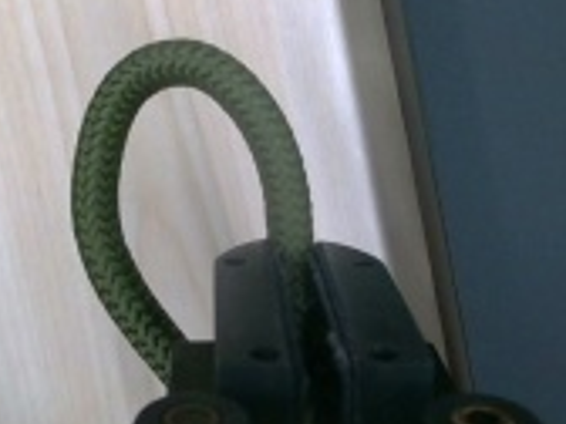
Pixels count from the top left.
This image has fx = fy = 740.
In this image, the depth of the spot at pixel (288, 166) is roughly 11.0 centimetres.
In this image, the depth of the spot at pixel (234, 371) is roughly 7.8 centimetres.
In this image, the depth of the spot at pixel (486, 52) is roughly 16.5 centimetres.
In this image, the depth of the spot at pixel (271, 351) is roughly 8.2 centimetres.
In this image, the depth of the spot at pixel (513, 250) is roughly 16.9 centimetres.
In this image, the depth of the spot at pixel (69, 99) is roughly 16.5 centimetres.
